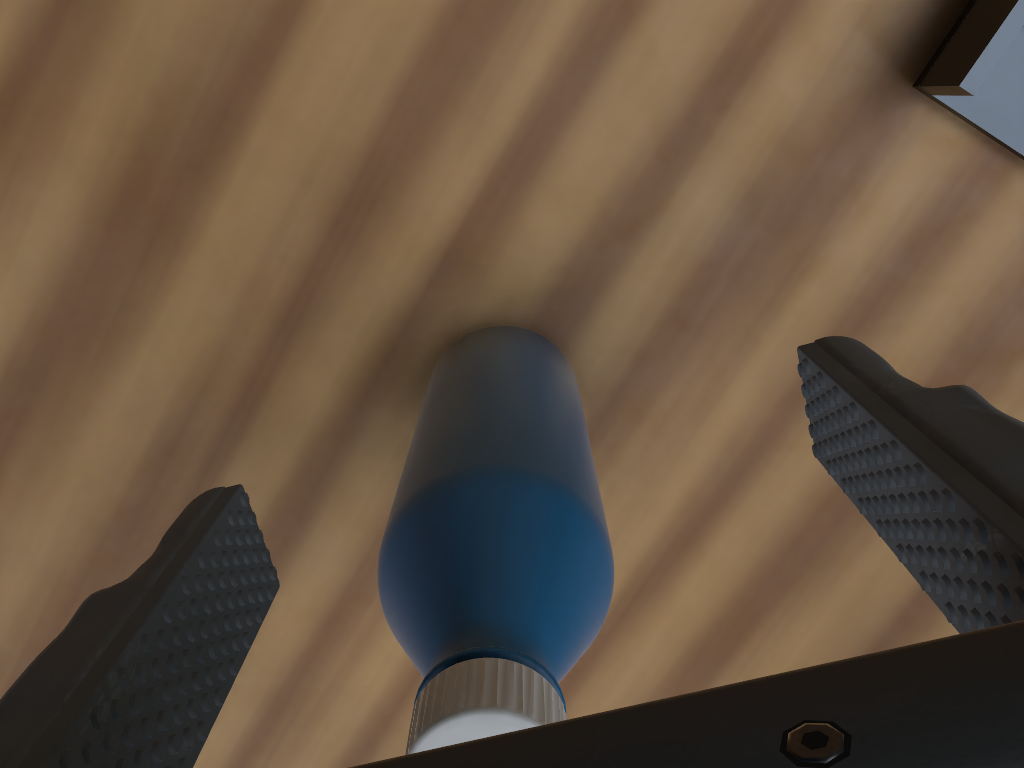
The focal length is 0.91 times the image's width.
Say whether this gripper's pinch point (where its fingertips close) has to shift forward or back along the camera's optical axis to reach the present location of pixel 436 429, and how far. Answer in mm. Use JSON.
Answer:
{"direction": "forward", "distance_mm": 83}

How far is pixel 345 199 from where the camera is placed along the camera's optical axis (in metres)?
0.352

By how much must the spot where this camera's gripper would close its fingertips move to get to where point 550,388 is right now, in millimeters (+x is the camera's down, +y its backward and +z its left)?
(-16, -116, -9)

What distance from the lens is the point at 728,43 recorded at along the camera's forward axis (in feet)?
1.100

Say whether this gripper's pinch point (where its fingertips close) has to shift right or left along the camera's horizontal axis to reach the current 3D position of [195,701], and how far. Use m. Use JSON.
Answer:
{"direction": "left", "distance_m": 0.052}

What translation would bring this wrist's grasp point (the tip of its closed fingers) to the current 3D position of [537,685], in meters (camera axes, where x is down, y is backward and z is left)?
(0.039, 0.011, -0.002)

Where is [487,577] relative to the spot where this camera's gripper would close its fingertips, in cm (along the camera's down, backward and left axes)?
(2.4, -1.5, 0.8)

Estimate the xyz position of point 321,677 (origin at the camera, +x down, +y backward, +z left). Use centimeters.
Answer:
(13.1, -41.5, 8.5)

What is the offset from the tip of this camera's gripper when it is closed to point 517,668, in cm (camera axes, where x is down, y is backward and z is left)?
(3.6, 1.0, 0.2)

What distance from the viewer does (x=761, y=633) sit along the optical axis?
1.338 ft

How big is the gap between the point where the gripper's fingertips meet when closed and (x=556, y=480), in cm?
4.5

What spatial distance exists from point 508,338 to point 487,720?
19.7 cm

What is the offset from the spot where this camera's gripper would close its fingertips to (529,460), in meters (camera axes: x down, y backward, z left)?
(0.002, -0.048, -0.001)

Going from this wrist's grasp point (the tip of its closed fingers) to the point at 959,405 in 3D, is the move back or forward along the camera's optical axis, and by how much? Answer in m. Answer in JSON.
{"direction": "back", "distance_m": 0.052}

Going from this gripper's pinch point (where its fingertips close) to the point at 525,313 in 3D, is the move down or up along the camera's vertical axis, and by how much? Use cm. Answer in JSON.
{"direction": "up", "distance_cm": 4.5}

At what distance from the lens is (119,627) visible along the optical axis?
0.447ft

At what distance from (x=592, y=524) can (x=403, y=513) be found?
4.6 centimetres

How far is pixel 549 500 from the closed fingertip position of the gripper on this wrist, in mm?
37

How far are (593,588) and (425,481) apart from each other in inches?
1.92

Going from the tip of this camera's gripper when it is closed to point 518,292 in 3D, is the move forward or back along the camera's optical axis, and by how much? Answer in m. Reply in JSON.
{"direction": "forward", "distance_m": 0.178}
